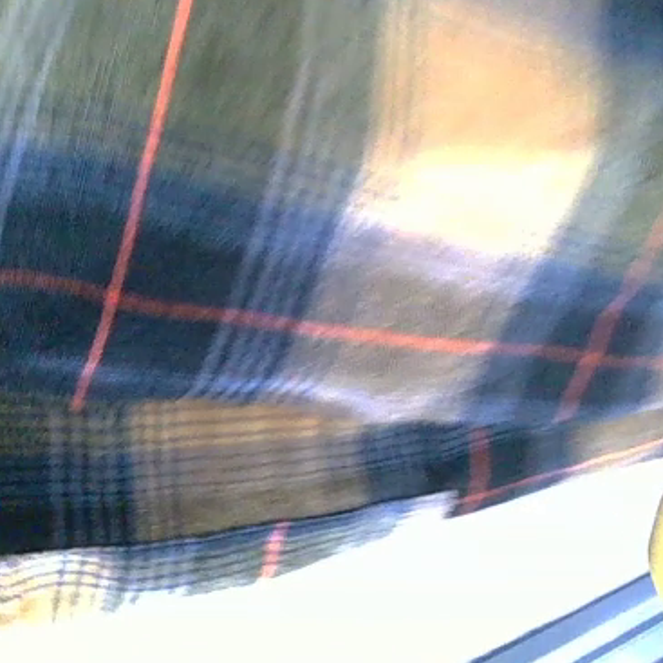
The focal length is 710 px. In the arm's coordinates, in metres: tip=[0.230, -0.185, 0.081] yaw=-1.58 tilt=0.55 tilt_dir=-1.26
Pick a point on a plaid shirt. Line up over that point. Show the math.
Plaid shirt: pixel (239, 196)
Spot straight below the gripper: (169, 374)
Error right in the picture ≈ 0.013 m
Error up in the picture ≈ 0.034 m
Picture right, in the arm's axes = (cos(yaw), sin(yaw)) = (cos(-1.58), sin(-1.58)) = (-0.009, -1.000)
Picture up, in the arm's axes = (-sin(yaw), cos(yaw)) = (1.000, -0.009)
Move = error right × picture right + error up × picture up = 0.013 × (-0.009, -1.000) + 0.034 × (1.000, -0.009) = (0.034, -0.013) m
Target = tip + move = (0.230, -0.185) + (0.034, -0.013) = (0.264, -0.198) m
Length of the move = √(0.034² + (-0.013)²) = 0.036 m
Lined up already (within 0.02 m)? 0.036 ≥ 0.02, so no
